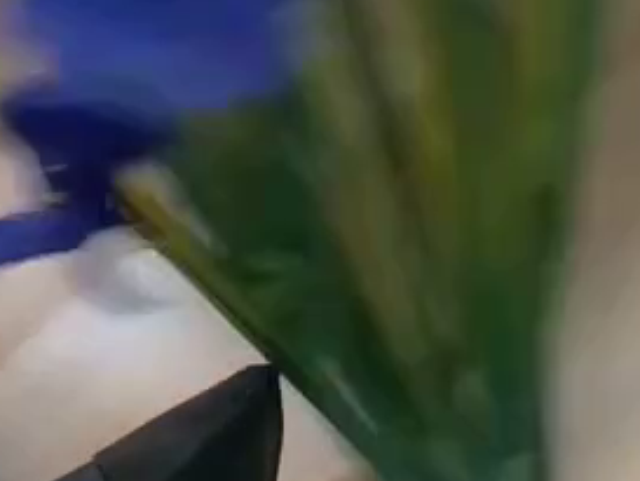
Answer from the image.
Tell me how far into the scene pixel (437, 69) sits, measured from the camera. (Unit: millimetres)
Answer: 96mm.
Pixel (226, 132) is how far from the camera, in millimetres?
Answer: 105mm.
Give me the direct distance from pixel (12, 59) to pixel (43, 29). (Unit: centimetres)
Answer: 1.3cm.
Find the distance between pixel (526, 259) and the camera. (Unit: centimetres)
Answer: 10.3cm.
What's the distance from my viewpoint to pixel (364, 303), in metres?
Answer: 0.112m.
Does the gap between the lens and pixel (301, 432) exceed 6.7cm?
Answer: Yes.
